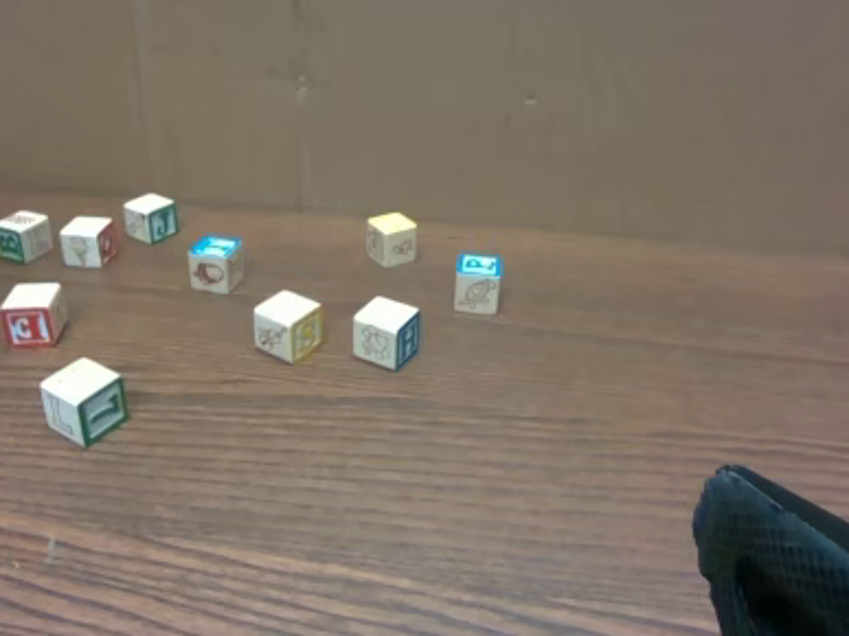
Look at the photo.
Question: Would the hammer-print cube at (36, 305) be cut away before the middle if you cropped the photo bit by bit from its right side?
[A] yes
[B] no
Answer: [B] no

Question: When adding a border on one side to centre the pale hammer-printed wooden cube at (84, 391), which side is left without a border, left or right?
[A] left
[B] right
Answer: [B] right

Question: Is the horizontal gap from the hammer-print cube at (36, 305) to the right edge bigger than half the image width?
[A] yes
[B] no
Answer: [A] yes

